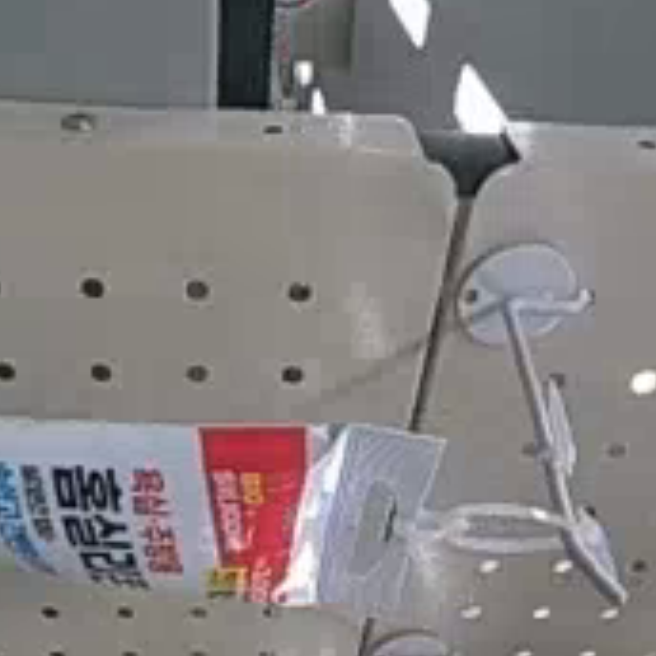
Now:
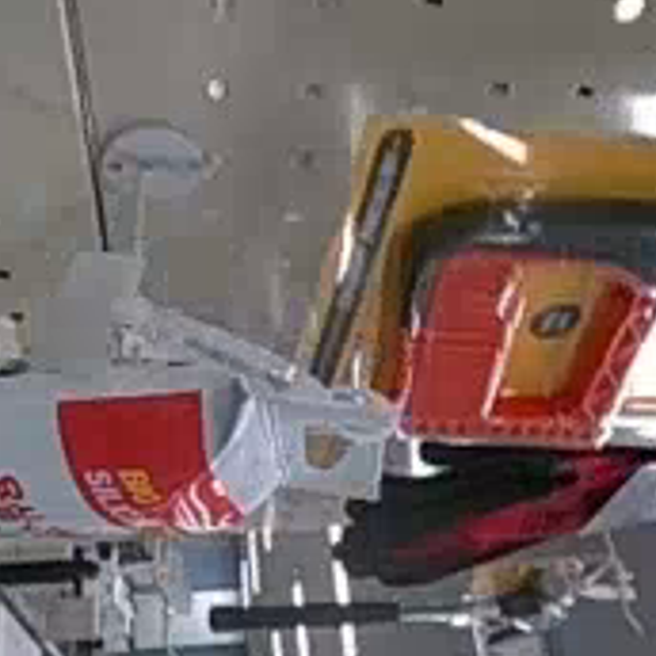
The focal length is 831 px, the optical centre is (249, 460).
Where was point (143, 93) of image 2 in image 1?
[414, 615]
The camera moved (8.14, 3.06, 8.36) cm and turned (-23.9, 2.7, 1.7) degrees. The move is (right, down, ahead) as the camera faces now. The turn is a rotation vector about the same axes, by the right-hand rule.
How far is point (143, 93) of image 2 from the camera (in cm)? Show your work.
Match in image 1: (414, 615)
Lens distortion: small
Corrected for the turn = (414, 615) rotated by (23.9, -2.7, -1.7) degrees = (374, 259)
Shift in x = 374 - 143 = 231 px
Pixels from centre = 374 - 249 = 125 px
Depth = (focal length * move right - pixels from centre * move ahead) / shift = (831 * 8.14 - 125 * 8.36) / 231 = (6764.34 - 1045) / 231 = 5719.34 / 231 = 24.8 cm
